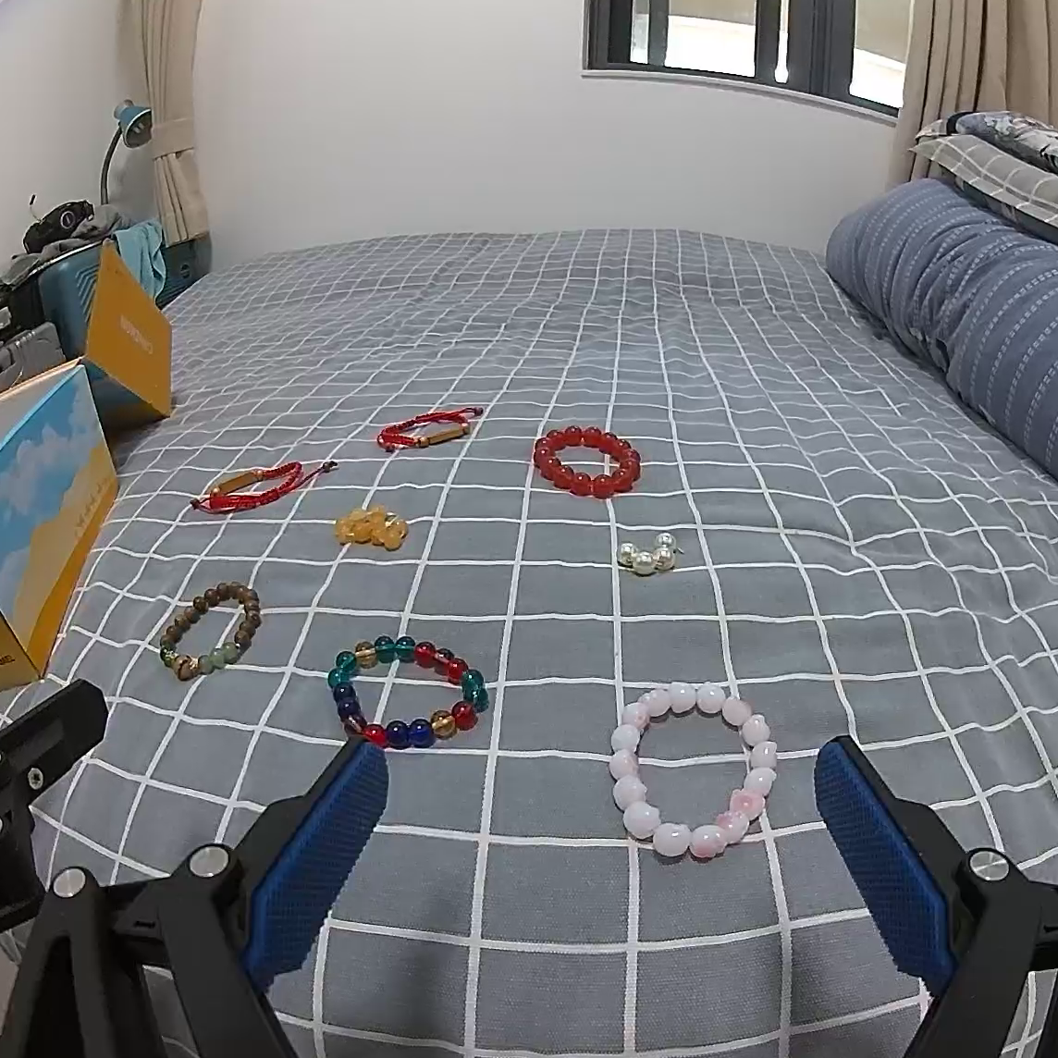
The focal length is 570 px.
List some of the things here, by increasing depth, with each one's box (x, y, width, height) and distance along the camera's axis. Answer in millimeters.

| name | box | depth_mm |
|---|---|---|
| pearl hair clip | [609, 682, 168, 178] | 178 |
| multicolored bead bracelet | [326, 635, 163, 114] | 204 |
| brown bead bracelet | [159, 582, 102, 100] | 215 |
| pearl hair clip | [617, 532, 63, 44] | 291 |
| red string bracelet | [191, 461, 146, 53] | 320 |
| red bead bracelet | [533, 426, 108, 73] | 360 |
| red string bracelet | [376, 406, 108, 45] | 377 |

